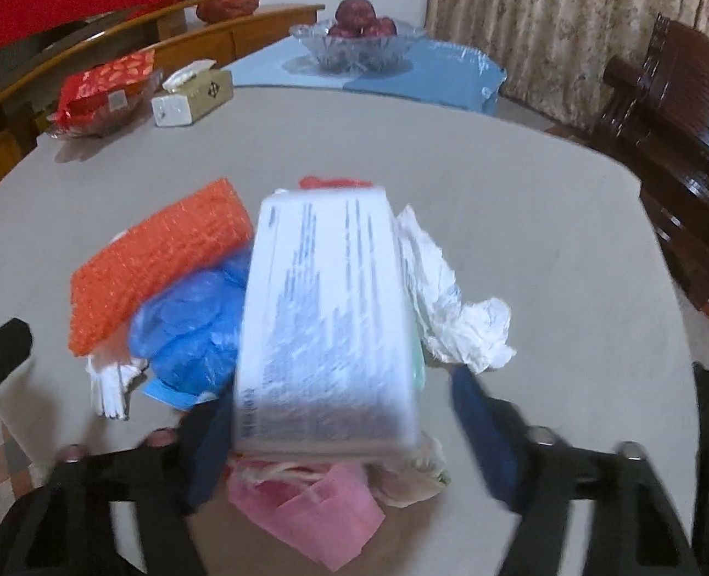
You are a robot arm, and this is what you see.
est. distance the pink mask at (307, 511) to the white box at (329, 323) ... 80 millimetres.
far object the spot at (338, 191) vs the white box at (329, 323) ... The spot at (338, 191).
direct distance the spot at (525, 39)–the spot at (439, 115) ... 1921 millimetres.
depth of the spot at (606, 272) ... 252 millimetres.
the pink mask at (307, 511) depth (from camera) ... 114 millimetres.
the spot at (300, 284) distance from lens ... 116 millimetres.
the spot at (284, 145) depth estimate ... 370 millimetres.
z offset the spot at (525, 39) from the spot at (439, 115) ... 1051 millimetres.
